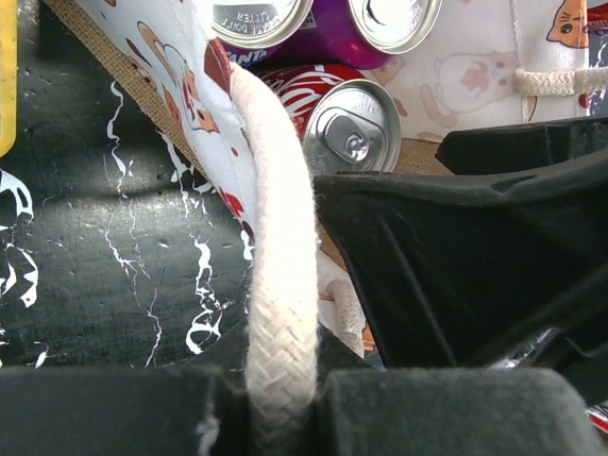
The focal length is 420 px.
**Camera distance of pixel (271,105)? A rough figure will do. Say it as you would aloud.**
ninety-one millimetres

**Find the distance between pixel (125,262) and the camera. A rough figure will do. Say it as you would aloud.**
two hundred fifty-six millimetres

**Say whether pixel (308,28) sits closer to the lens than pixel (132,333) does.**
yes

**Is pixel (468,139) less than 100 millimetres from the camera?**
no

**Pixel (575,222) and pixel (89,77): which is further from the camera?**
pixel (89,77)

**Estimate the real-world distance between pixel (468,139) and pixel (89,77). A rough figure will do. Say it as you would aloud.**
one hundred ninety-three millimetres

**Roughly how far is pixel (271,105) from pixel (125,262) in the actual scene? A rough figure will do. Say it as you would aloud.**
two hundred one millimetres

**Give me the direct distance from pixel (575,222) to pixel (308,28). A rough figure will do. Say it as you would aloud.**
one hundred thirty-two millimetres

